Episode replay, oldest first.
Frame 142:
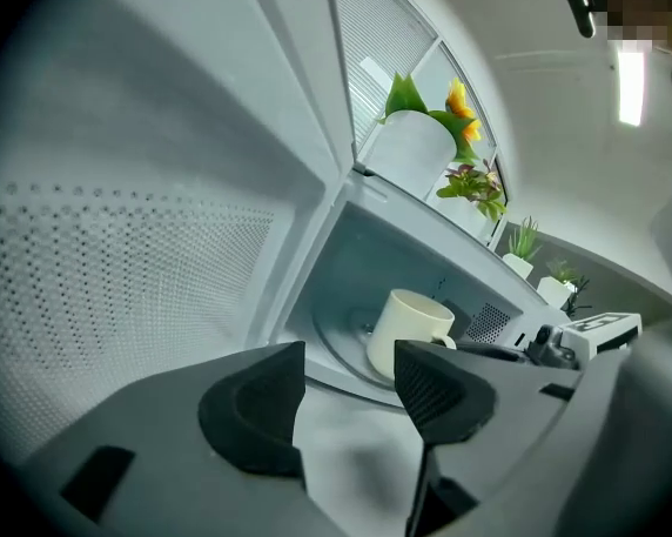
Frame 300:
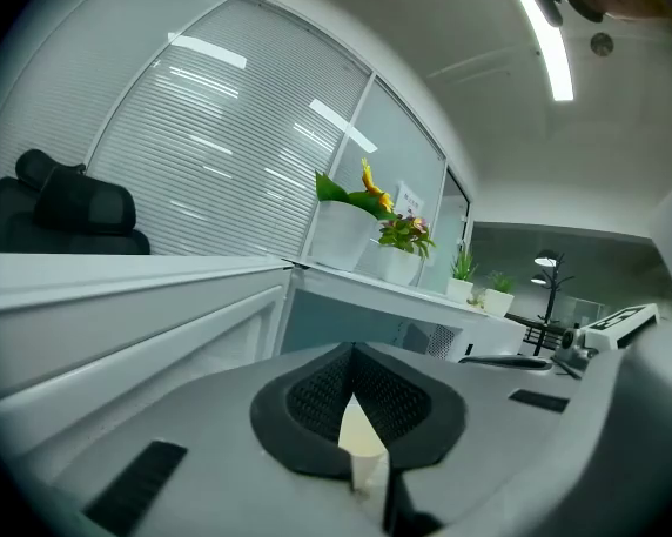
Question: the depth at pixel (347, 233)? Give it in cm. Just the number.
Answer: 26.1

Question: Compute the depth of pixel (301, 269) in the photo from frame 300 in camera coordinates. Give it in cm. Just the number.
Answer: 23.3

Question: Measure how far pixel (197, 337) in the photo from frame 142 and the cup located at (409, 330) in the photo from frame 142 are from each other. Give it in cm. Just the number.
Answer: 15.3

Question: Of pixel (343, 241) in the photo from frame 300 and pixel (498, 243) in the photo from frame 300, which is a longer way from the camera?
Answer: pixel (498, 243) in the photo from frame 300

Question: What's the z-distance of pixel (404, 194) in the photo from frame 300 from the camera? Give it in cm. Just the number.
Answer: 116.6

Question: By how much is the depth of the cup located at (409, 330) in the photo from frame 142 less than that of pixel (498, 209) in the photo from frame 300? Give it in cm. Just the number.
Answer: 155.2

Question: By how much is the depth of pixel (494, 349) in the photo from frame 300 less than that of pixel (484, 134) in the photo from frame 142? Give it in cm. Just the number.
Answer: 73.2

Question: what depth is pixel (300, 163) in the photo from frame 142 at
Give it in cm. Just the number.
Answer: 6.1

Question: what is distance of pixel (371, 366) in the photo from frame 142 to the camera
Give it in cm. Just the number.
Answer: 22.0

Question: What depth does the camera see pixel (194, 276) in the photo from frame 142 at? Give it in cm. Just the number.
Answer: 5.8

